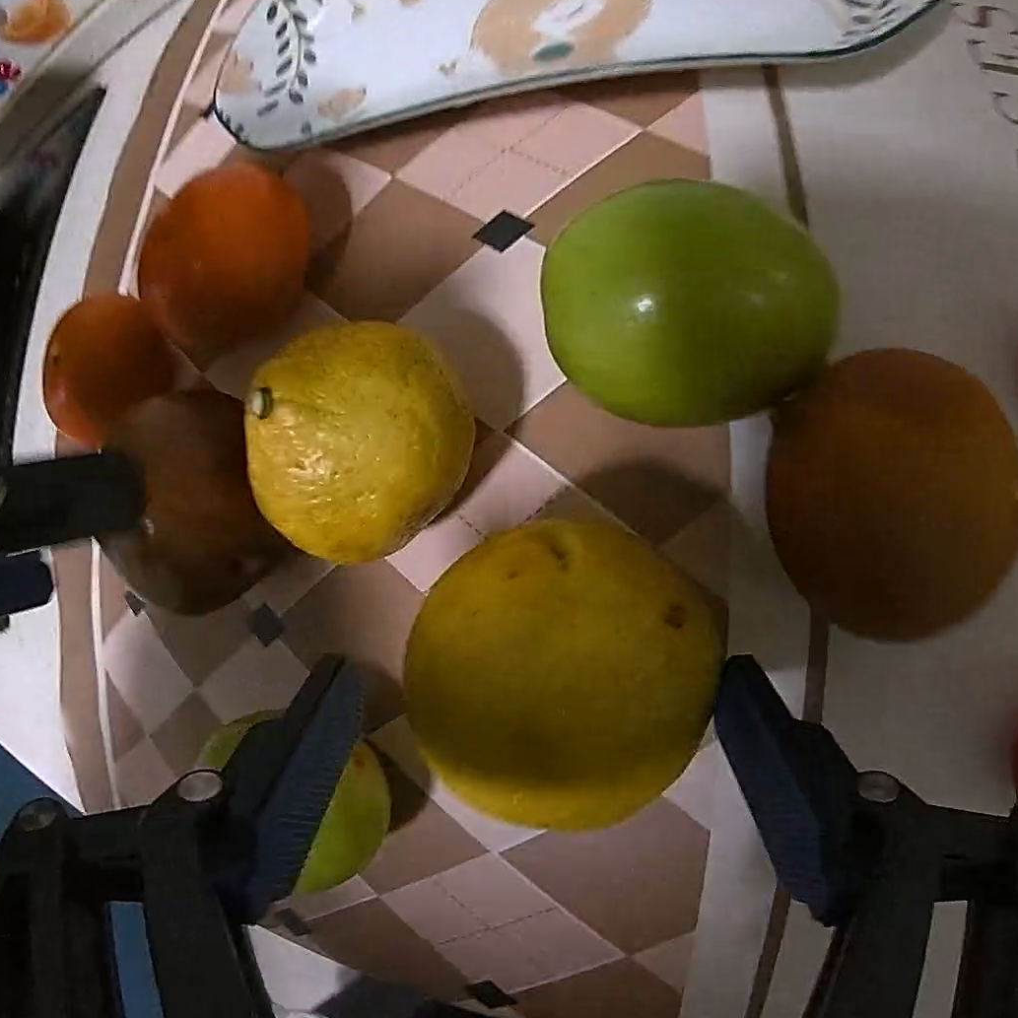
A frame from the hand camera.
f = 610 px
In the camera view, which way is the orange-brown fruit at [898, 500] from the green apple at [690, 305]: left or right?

Right.

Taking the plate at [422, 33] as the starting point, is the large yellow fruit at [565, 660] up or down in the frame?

Down.

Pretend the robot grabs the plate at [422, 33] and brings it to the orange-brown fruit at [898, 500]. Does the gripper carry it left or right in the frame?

Right.

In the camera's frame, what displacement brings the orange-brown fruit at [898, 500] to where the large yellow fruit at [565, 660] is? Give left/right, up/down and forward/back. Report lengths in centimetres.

Left by 5.1 cm, down by 2.6 cm, forward by 1.4 cm.

